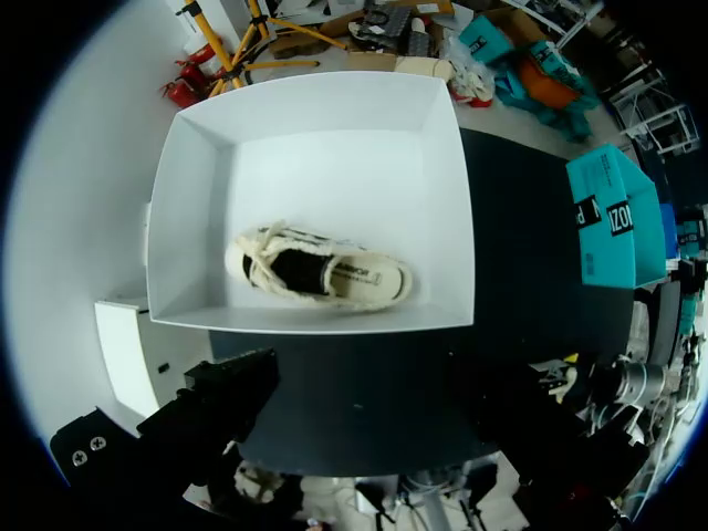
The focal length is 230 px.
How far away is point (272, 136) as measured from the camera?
1.096ft

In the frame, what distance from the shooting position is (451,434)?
34.7 cm

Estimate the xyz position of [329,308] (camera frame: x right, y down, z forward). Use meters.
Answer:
(-0.042, 0.049, 0.308)

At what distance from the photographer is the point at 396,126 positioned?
1.070 feet

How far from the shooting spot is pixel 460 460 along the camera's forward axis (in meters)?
0.348

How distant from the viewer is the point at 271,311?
1.026 ft

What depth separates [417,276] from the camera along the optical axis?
342 mm

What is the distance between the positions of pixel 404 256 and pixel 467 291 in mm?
141

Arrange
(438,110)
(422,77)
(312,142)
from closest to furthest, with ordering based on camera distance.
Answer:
(422,77) → (438,110) → (312,142)

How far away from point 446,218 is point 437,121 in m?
0.134

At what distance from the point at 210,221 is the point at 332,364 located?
314 mm

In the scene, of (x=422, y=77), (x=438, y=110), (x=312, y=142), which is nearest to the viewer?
(x=422, y=77)

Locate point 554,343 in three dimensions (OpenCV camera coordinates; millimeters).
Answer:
(410, 152, 349)

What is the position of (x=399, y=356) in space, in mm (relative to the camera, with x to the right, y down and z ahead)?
(61, 133, 344)

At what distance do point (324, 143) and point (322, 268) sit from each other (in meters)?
0.213

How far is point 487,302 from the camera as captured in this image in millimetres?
347

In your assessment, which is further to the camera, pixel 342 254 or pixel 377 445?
pixel 377 445

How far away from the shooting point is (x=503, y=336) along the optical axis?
0.348m

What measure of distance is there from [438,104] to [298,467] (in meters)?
0.674

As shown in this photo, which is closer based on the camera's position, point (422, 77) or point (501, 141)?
point (422, 77)

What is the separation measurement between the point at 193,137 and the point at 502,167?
21.25 inches

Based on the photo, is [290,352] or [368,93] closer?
[368,93]

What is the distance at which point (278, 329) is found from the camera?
20.9 centimetres
